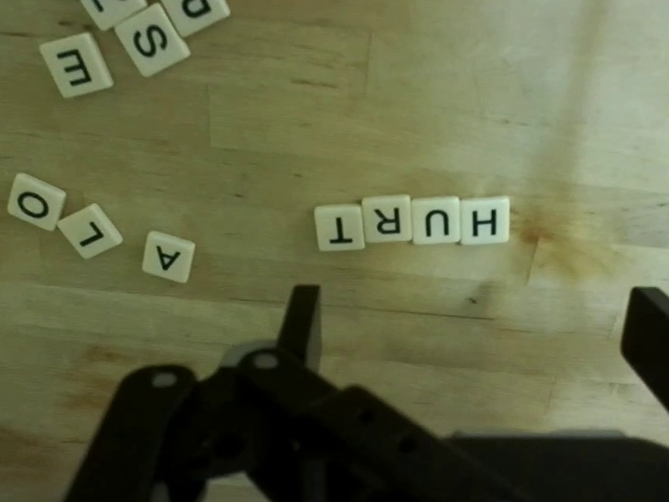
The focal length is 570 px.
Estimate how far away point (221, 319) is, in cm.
24.9
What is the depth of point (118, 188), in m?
0.221
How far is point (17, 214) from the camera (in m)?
0.223
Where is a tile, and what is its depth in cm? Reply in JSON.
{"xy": [155, 46], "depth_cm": 19.1}
